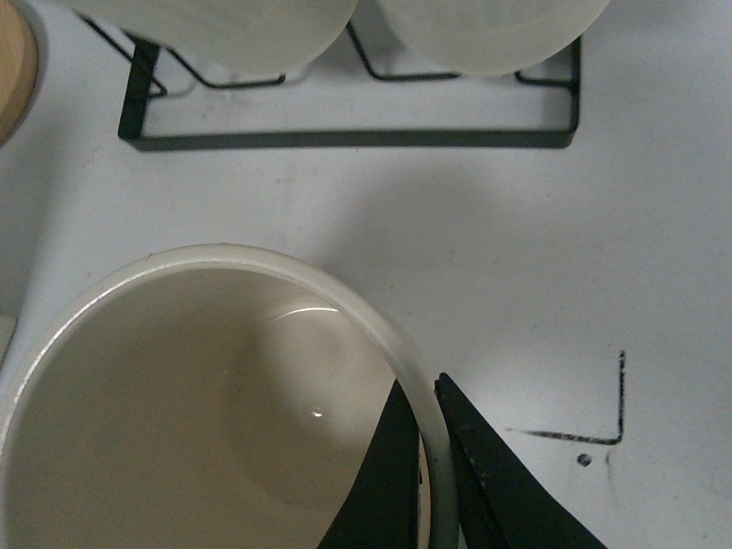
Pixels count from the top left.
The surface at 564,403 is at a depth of 0.178 meters.
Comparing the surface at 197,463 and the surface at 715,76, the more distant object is the surface at 715,76.
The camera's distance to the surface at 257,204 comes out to 0.225 meters.
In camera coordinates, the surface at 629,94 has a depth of 0.197 meters.
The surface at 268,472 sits 0.151 meters from the camera.
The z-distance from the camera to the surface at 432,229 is 0.204 meters.
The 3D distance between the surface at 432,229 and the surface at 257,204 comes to 0.087 meters.
